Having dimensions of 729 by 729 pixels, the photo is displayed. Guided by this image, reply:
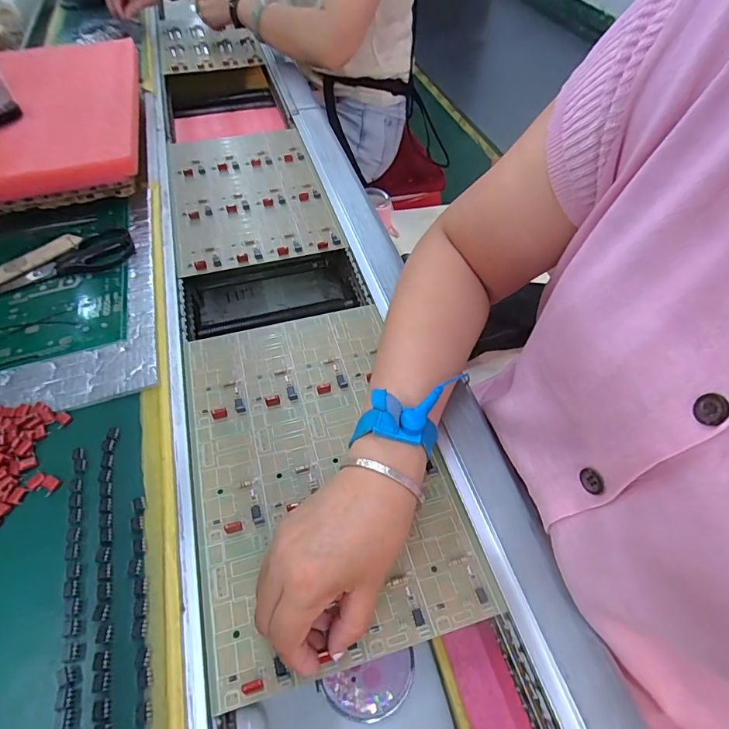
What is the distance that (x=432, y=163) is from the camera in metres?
1.09

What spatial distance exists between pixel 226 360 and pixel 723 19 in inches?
15.02

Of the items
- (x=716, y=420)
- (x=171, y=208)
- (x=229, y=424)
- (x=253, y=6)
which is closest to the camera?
(x=716, y=420)

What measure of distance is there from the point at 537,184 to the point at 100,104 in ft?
1.71

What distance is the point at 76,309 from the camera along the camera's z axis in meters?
0.42

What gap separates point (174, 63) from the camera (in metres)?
0.80

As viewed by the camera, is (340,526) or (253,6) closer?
(340,526)

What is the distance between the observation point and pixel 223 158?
0.61 m

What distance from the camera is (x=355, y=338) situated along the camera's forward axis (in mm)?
428

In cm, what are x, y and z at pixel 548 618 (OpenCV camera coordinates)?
(11.6, 16.0, 28.2)

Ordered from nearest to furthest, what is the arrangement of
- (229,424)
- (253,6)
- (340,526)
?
(340,526), (229,424), (253,6)

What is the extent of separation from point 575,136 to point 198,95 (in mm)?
862

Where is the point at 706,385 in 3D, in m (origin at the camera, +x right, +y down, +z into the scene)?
(0.158, 0.010, 0.206)

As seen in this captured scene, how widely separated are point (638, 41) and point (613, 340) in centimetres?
14.2

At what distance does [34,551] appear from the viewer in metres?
0.30

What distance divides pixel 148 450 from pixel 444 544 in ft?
0.76

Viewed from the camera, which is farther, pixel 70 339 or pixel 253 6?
pixel 253 6

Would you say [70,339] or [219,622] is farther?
[70,339]

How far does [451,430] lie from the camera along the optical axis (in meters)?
0.36

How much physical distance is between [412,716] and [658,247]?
34.6cm

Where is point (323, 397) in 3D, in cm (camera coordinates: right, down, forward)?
(-3.5, 2.9, 38.6)

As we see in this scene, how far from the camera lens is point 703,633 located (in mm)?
193

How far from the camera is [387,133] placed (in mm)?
1006
